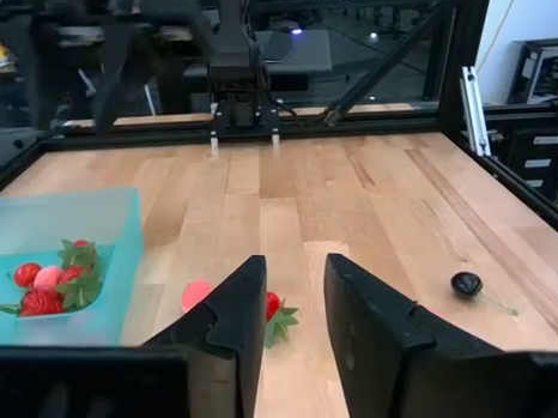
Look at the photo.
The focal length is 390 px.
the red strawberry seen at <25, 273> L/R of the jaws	left
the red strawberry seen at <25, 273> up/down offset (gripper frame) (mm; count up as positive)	-132
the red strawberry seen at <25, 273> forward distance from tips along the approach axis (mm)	229
